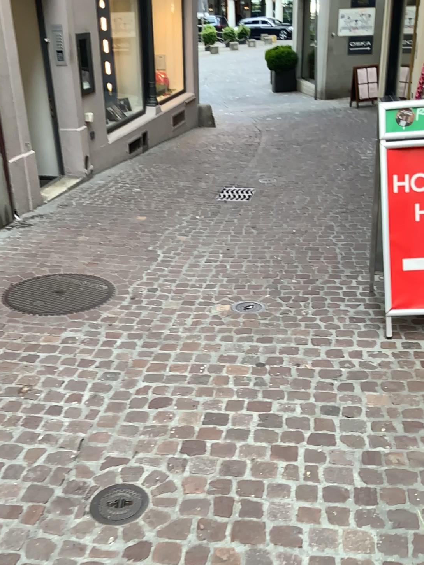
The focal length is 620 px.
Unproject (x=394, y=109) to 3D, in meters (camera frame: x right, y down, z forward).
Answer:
(1.02, -0.96, 3.52)

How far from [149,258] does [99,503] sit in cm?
280

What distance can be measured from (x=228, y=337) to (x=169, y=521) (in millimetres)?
1477

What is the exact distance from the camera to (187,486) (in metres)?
2.26

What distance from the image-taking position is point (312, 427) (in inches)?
101

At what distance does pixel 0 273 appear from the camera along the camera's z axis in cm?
449

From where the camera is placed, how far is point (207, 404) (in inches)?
110

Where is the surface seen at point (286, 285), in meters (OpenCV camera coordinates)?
(0.50, 0.02, 4.19)

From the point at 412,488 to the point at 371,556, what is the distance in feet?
1.16

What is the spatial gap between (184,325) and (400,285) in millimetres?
1224

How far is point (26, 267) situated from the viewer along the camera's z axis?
4.60 m

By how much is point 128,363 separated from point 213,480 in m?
1.06

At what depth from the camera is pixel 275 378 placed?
2987 mm

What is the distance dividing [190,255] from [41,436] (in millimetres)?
2512

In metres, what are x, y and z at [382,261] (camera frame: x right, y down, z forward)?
(0.94, -0.11, 3.46)

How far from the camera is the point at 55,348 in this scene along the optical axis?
3.35 metres

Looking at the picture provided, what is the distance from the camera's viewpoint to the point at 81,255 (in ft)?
15.9

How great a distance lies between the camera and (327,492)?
218 centimetres
